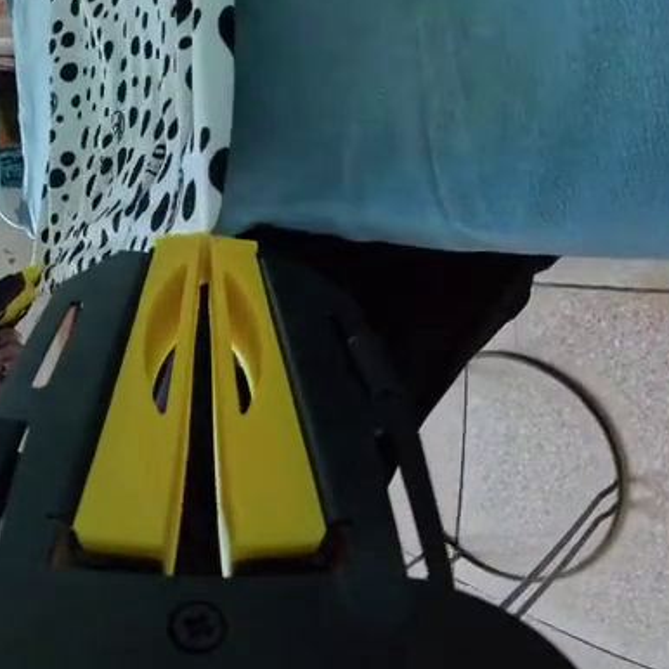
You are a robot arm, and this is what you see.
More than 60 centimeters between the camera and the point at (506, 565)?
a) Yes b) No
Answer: a)
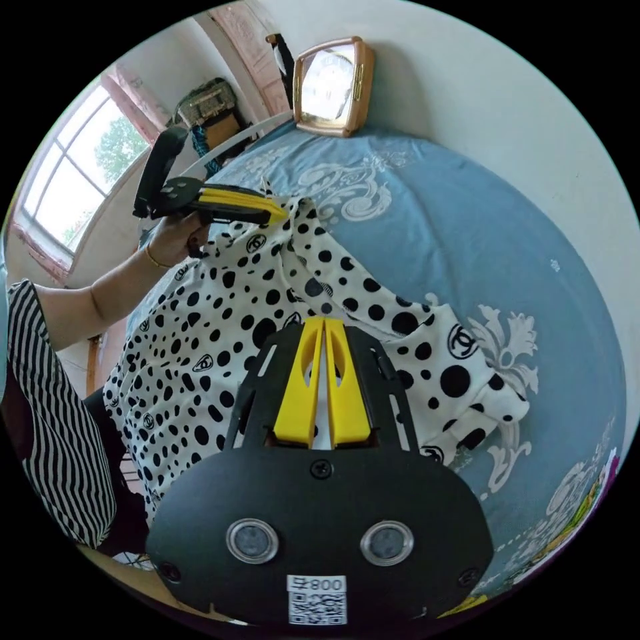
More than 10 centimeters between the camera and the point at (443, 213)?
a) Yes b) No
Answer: a)
